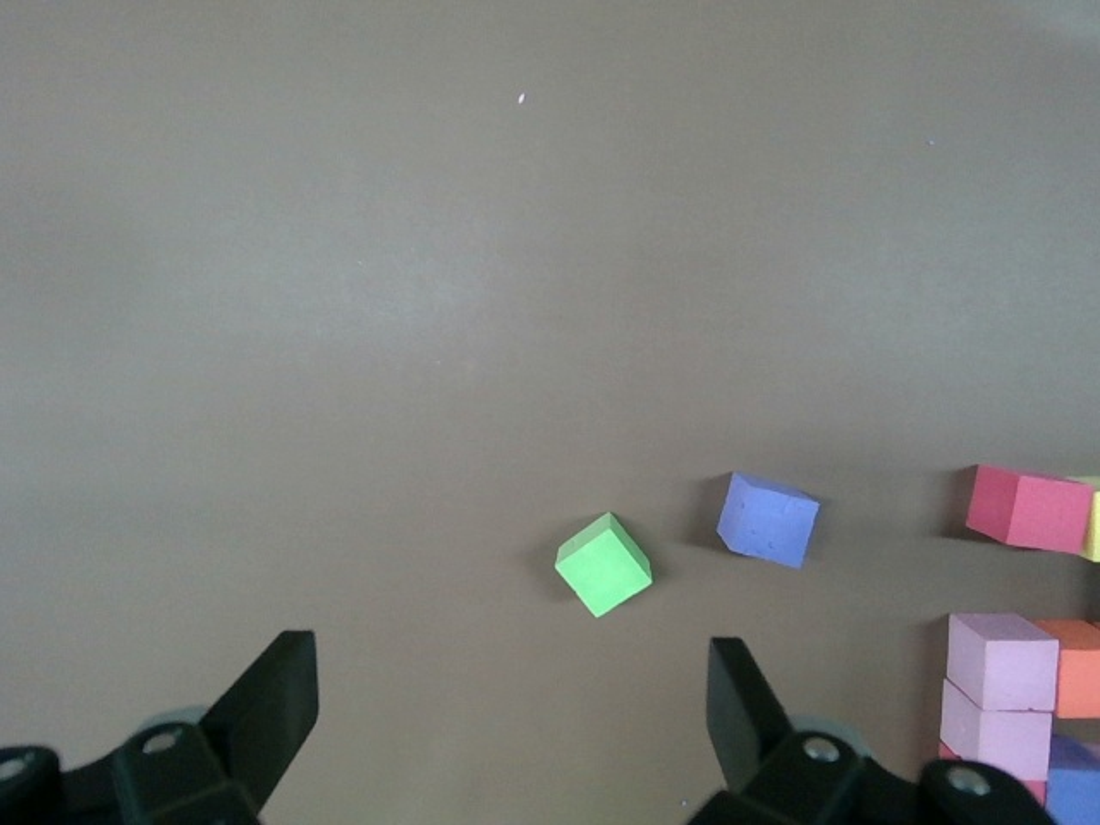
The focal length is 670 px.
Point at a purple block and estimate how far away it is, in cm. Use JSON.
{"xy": [1002, 660], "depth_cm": 55.8}
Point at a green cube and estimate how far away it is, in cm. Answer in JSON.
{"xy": [602, 562], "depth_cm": 56.9}
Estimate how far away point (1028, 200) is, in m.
0.578
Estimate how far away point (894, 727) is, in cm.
63.4
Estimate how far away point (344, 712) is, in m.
0.661
